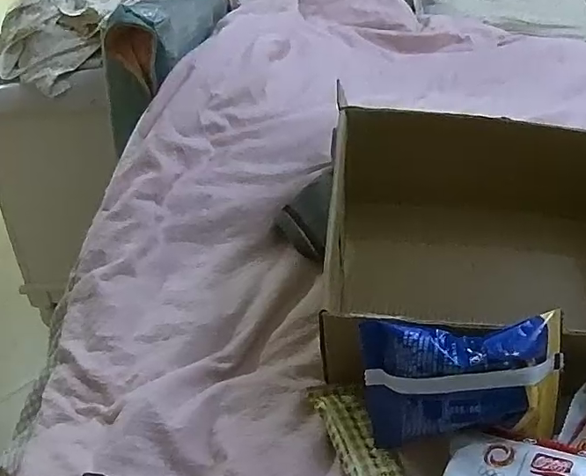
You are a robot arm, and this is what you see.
Operator: Can you see the bed? True or false?
Robot: True
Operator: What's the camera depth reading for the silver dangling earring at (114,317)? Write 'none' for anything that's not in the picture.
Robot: none
Operator: Out of the point at (334,72) and the point at (333,409), which one is the farther away?
Robot: The point at (334,72)
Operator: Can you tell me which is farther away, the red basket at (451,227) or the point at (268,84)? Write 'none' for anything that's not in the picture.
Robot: none
Operator: Can you see the box? True or false?
Robot: True
Operator: Any idea how far the point at (344,333) is from the point at (531,419)?
Robot: Around 112mm
